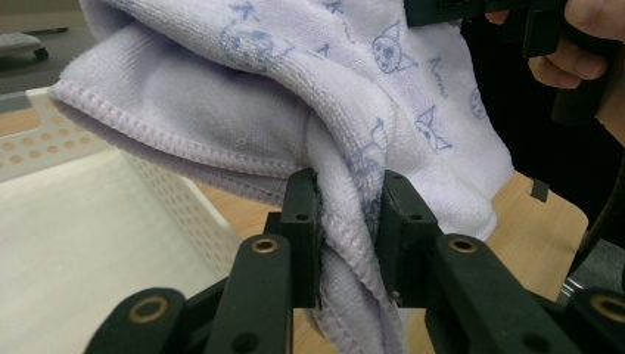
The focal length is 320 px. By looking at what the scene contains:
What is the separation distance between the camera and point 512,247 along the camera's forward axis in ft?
1.218

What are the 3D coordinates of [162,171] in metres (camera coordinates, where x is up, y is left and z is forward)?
(0.005, 0.132, 0.282)

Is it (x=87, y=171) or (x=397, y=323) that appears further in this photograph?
(x=87, y=171)

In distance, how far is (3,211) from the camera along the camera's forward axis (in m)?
0.294

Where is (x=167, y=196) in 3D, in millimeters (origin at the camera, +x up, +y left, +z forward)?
(-18, 137, 301)

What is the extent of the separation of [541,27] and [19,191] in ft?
1.463

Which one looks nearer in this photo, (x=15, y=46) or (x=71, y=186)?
(x=71, y=186)

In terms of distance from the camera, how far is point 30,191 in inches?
12.35

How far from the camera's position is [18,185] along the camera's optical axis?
0.316 metres

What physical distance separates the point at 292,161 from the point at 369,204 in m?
0.033

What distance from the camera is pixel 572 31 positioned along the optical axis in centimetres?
18.3

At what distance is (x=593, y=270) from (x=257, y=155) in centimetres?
178.3

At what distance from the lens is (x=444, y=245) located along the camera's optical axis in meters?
0.070

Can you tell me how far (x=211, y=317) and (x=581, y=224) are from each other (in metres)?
0.520

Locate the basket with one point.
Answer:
(89, 244)

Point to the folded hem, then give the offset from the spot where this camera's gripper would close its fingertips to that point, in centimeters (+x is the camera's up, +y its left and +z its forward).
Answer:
[354, 221], offset (-0.5, -0.2, -2.5)

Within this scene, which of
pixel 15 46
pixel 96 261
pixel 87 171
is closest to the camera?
pixel 96 261

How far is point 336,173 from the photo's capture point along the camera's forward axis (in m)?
0.091

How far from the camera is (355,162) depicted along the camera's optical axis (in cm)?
8.9
